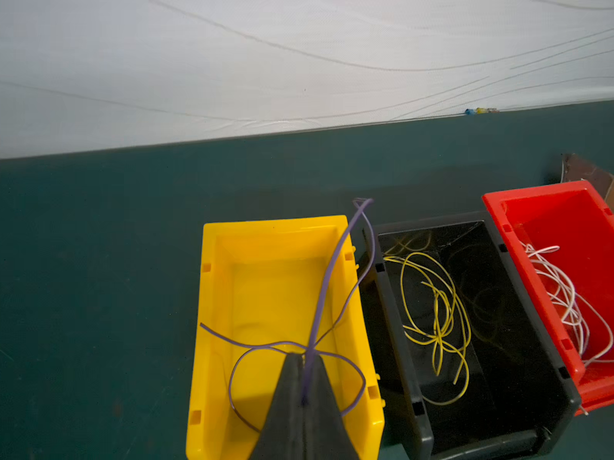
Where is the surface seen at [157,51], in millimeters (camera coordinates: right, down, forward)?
(-150, -168, 252)

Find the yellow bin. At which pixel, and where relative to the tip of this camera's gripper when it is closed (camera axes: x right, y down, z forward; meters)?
[210, 319], offset (-0.067, 0.011, 0.086)

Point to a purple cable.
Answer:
(320, 305)

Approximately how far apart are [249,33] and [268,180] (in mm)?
144

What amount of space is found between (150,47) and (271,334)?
0.947ft

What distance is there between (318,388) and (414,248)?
225 mm

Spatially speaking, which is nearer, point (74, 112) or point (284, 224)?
point (284, 224)

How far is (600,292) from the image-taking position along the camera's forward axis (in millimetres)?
252

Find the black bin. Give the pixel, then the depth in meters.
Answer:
[397, 319], 0.191 meters

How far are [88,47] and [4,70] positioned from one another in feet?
0.280

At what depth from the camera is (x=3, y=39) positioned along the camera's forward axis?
0.715ft

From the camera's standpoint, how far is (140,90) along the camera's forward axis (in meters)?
0.282

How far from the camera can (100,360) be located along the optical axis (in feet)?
0.766

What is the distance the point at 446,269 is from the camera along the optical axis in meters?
0.286

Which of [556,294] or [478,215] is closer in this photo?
[478,215]

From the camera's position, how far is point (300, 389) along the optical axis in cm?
7.6

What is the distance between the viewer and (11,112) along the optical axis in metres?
0.273

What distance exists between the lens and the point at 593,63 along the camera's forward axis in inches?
15.42

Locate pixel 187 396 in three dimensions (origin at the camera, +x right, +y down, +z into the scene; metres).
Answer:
(-0.105, 0.136, 0.229)

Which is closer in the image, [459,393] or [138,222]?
[459,393]
